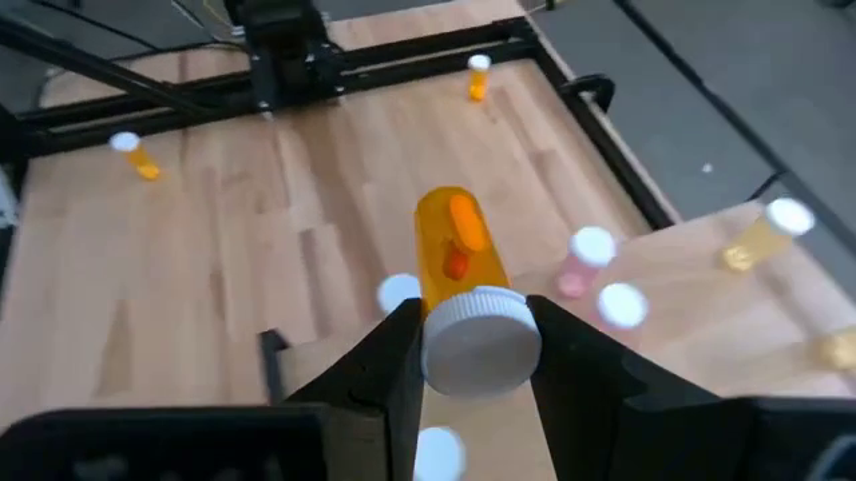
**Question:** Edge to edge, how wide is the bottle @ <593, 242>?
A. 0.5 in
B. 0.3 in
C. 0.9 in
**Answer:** C.

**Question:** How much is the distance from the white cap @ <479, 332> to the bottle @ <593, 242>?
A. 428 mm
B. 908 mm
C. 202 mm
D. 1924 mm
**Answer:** C.

